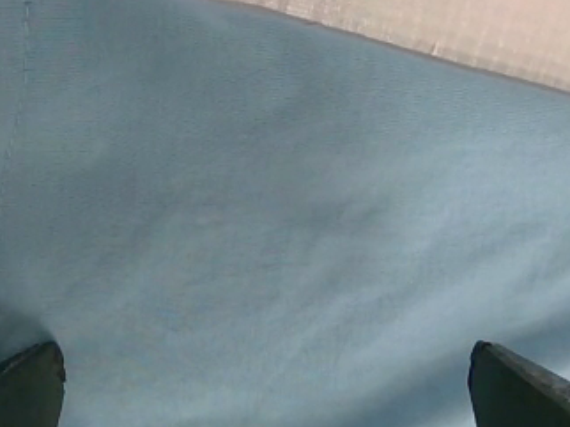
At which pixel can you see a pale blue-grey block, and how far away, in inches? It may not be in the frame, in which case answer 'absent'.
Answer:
absent
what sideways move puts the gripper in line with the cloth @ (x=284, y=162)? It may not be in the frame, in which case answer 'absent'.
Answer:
Right: 0.2 in
